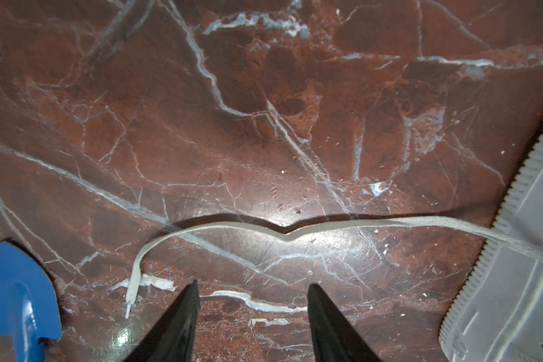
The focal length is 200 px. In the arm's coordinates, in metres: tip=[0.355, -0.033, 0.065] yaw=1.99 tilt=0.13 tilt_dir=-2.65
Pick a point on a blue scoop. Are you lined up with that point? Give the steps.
Blue scoop: at (14, 291)
Where the gripper would land: (250, 226)
Error right in the picture ≈ -0.196 m
Error up in the picture ≈ -0.057 m
Picture right, in the arm's axes = (cos(yaw), sin(yaw)) = (cos(1.99), sin(1.99)) = (-0.407, 0.913)
Picture up, in the arm's axes = (-sin(yaw), cos(yaw)) = (-0.913, -0.407)
Move = error right × picture right + error up × picture up = -0.196 × (-0.407, 0.913) + (-0.057) × (-0.913, -0.407) = (0.132, -0.156) m
Goal = tip + move = (0.355, -0.033) + (0.132, -0.156) = (0.487, -0.189) m
Length of the move = √(0.132² + (-0.156)²) = 0.204 m
Lined up (within 0.02 m)? 0.204 ≥ 0.02, so no
